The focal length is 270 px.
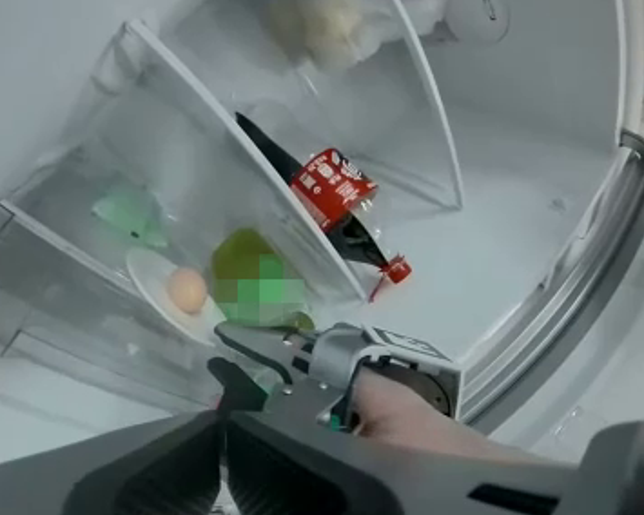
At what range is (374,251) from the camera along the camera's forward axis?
36.0 centimetres

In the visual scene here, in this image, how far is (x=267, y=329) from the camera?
21.2cm

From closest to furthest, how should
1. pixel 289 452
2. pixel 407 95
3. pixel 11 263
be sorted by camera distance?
pixel 289 452, pixel 11 263, pixel 407 95

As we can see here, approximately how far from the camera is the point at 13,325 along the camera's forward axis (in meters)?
0.131

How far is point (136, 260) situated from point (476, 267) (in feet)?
1.339

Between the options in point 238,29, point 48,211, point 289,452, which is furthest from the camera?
point 238,29

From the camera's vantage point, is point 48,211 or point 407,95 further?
point 407,95

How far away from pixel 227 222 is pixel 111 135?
0.871 ft

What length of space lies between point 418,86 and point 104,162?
2.110ft

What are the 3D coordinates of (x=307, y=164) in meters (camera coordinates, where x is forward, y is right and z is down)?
(0.340, -0.014, -0.116)

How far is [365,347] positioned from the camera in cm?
16.3

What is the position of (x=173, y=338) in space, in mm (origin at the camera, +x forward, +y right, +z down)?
(253, -154, 87)

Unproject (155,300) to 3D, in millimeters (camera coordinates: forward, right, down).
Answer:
(205, -142, 37)

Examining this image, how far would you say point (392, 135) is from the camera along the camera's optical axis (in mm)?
579

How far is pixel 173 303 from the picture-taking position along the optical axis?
23.7 centimetres

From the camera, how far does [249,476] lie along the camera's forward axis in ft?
0.272

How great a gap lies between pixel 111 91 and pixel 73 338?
0.306m

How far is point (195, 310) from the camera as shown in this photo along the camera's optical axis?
0.259m

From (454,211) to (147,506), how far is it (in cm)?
46.9

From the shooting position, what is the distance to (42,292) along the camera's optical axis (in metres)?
0.145

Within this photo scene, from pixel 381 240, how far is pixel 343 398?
245 millimetres

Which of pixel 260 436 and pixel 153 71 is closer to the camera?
pixel 260 436

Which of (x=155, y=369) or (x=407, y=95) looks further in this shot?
(x=407, y=95)
